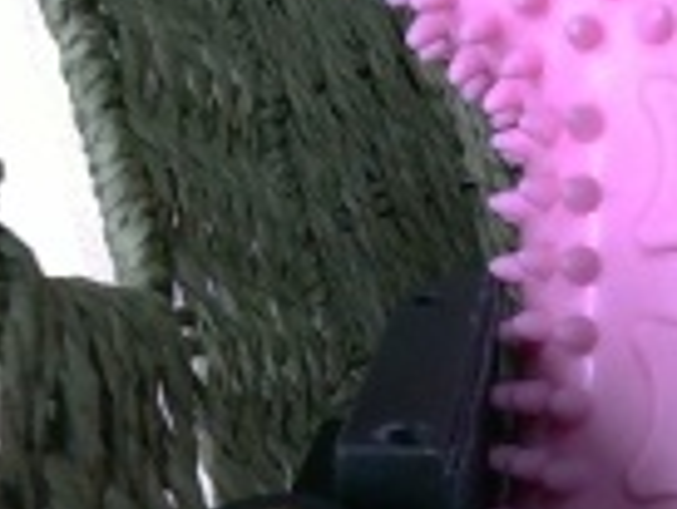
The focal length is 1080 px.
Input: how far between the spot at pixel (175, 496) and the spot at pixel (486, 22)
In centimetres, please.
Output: 6.0 cm
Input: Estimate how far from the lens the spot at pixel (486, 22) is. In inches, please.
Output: 3.2 in
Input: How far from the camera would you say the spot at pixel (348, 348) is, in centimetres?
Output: 20.2 cm
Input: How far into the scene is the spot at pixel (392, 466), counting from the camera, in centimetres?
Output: 7.0 cm
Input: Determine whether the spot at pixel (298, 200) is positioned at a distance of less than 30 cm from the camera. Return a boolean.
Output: true
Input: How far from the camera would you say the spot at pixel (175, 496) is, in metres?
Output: 0.115 m
